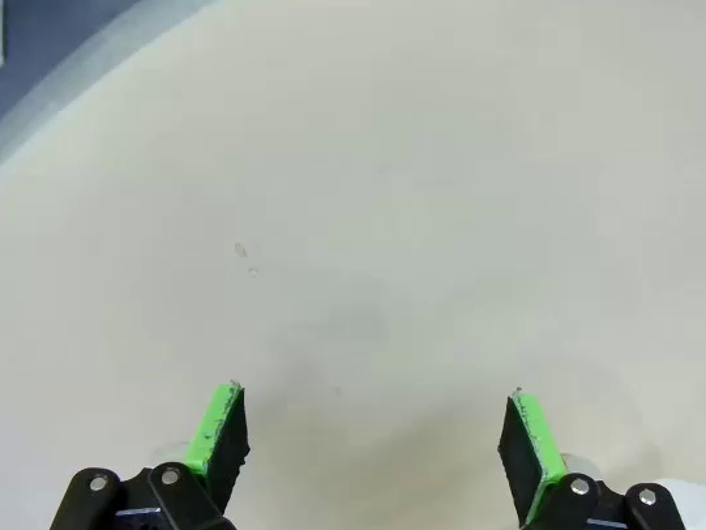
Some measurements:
Input: What's the depth of the point at [492, 330] in this frame?
Output: 23.0 centimetres
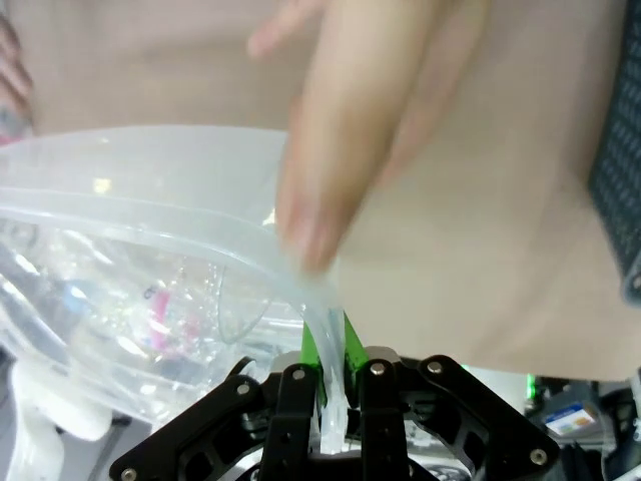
Input: What's the depth of the point at [503, 281] in this frame?
Output: 36.5 centimetres
